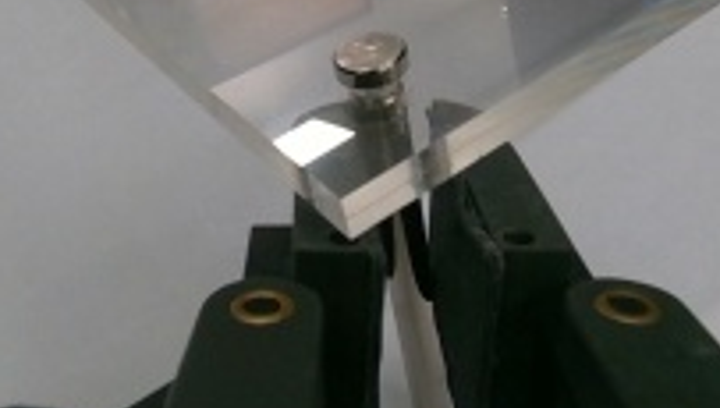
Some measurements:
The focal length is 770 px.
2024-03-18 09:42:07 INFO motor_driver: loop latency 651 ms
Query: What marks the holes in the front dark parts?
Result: Brass-coloured rings.
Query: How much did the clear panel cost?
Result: Can't tell from the photo.
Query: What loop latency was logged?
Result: 651 ms
Query: Of the two, the point at 147,292 and the point near 420,363, which one is farther back?
Result: the point at 147,292
Query: Which has the larger depth value, the point at 586,193 or the point at 679,324?
Result: the point at 586,193
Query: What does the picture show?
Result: A clear plastic-like panel with a shiny metal knob near its corner, above dark gripper jaws against a plain grey background.
Query: For this photo, is the round metal cap near 370,58 or the point at 583,182 closer to the camera?
Result: the round metal cap near 370,58
